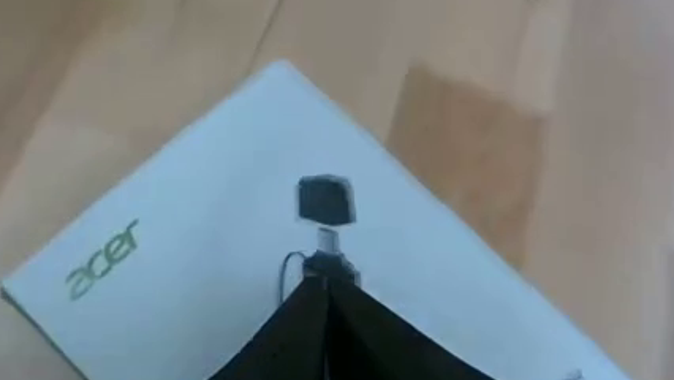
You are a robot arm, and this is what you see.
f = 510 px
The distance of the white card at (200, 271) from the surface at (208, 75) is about 5.8 centimetres.
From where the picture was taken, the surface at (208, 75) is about 14.2 centimetres away.
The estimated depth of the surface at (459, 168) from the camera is 15.3 centimetres.
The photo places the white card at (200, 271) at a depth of 11.3 centimetres.
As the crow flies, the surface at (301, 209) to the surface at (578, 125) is 9.9 centimetres.
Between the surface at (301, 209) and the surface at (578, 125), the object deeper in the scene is the surface at (578, 125).
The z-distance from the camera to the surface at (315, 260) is 12.0 centimetres.
